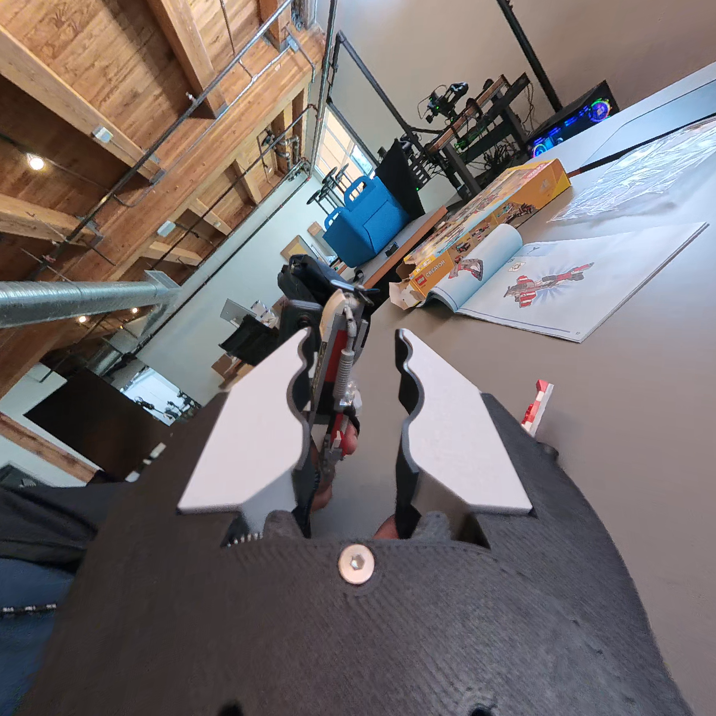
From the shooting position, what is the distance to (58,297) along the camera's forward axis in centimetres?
319.1

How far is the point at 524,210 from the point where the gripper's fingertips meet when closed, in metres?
0.45

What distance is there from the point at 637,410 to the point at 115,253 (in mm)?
5601

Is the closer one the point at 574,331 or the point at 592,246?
the point at 574,331

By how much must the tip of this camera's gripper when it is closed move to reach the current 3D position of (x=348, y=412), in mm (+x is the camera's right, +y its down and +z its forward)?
(-4, 47, 27)

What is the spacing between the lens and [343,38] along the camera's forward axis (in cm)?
224.7

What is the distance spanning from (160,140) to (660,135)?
4.13m

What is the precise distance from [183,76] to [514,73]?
11.830ft

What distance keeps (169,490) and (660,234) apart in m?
0.37

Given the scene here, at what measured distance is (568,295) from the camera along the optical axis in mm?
276

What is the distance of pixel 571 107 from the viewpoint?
6.444ft

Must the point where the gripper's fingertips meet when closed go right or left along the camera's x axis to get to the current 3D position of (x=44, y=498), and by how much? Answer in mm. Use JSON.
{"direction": "left", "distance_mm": 355}

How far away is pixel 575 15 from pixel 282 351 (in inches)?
134.37

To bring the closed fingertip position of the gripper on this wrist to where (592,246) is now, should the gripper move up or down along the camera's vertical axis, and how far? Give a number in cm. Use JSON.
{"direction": "up", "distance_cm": 9.8}

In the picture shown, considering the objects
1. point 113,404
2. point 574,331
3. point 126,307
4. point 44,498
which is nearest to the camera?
point 574,331

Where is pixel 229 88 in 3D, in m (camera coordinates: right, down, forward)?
(-1.713, -3.592, 4.004)

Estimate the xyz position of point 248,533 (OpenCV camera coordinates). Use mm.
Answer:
(-24, 38, 65)

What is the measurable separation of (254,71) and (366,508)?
5645mm

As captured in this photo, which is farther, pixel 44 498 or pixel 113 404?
pixel 113 404

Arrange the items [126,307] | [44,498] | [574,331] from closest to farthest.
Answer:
1. [574,331]
2. [44,498]
3. [126,307]

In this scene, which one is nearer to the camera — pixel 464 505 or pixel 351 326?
pixel 464 505

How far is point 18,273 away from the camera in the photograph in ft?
12.15

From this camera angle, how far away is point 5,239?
10.748 ft

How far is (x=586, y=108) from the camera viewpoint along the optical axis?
1.87 meters

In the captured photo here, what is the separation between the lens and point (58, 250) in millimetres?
3352

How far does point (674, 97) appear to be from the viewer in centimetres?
40.8

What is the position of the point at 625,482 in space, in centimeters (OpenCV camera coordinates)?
(13.4, 6.2, 15.0)
